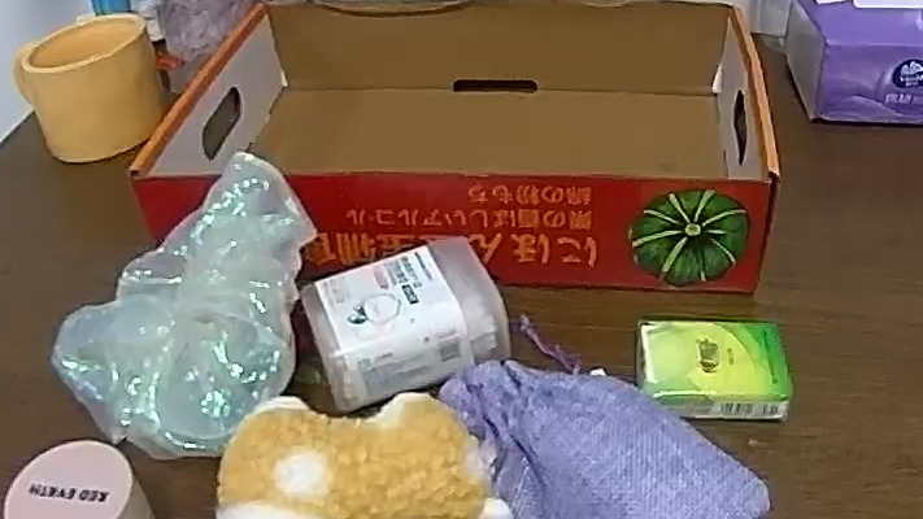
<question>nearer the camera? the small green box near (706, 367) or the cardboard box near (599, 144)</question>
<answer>The small green box</answer>
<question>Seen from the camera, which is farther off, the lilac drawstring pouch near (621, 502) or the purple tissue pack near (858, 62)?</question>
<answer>The purple tissue pack</answer>
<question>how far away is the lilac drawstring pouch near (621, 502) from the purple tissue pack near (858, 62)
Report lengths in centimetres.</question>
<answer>39.5 cm</answer>
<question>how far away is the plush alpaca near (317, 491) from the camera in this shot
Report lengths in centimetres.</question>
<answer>33.7 cm</answer>
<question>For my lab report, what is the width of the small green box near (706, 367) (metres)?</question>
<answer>0.067 m</answer>
